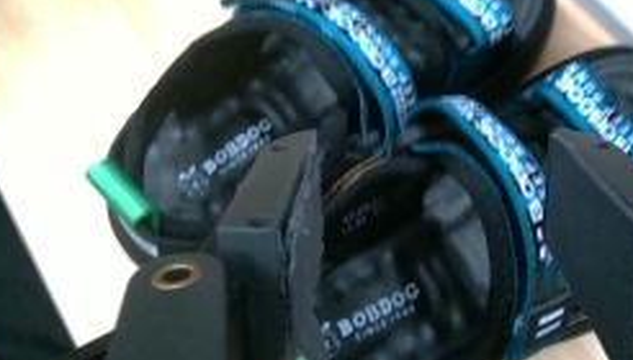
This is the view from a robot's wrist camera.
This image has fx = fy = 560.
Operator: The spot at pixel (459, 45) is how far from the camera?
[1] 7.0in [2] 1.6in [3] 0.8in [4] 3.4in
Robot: [1]
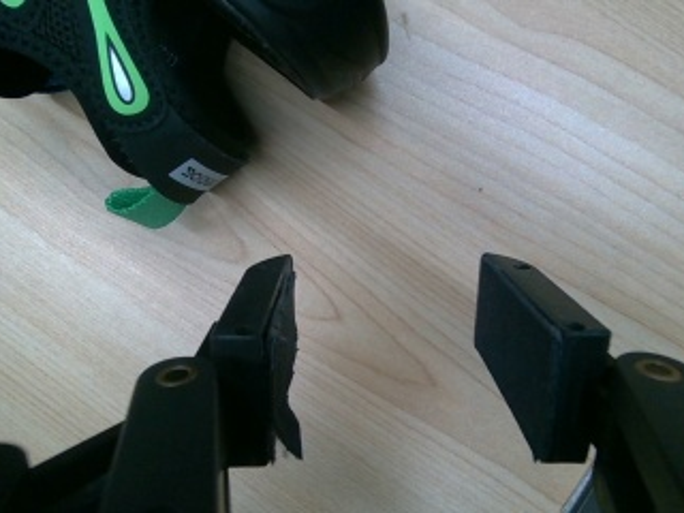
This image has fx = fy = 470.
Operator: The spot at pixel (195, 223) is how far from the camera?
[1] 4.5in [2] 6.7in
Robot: [2]
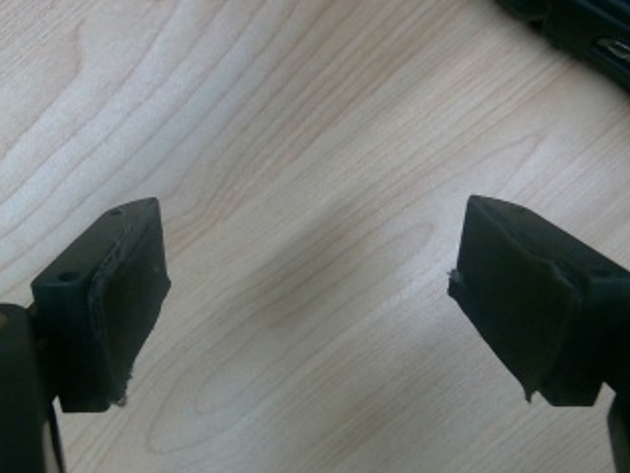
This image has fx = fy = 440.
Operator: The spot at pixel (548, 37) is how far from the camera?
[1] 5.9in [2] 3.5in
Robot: [1]
